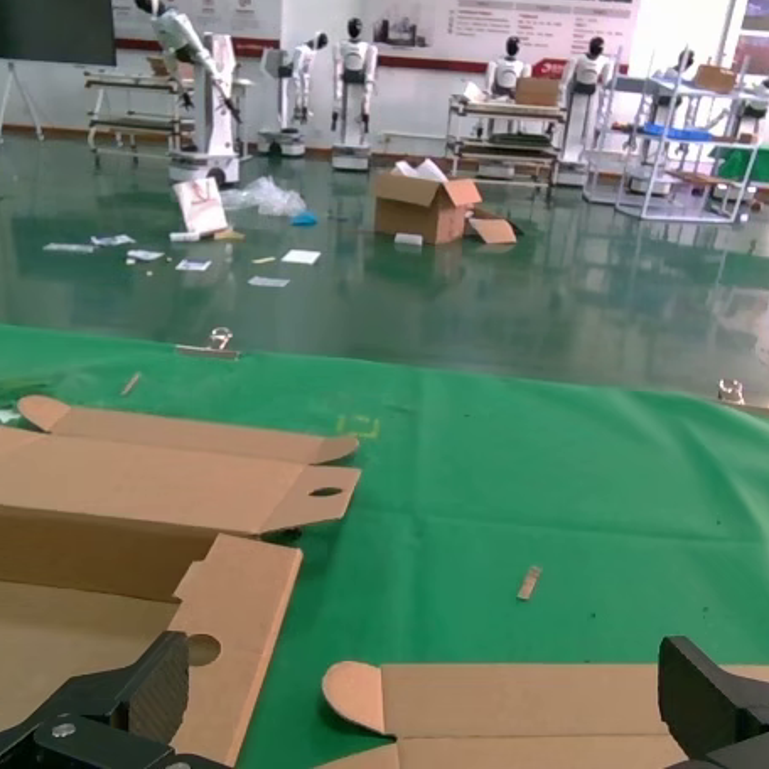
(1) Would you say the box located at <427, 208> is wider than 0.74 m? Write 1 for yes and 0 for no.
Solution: 0
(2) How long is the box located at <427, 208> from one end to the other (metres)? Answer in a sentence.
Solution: Measured end to end, the box located at <427, 208> is approximately 0.57 m.
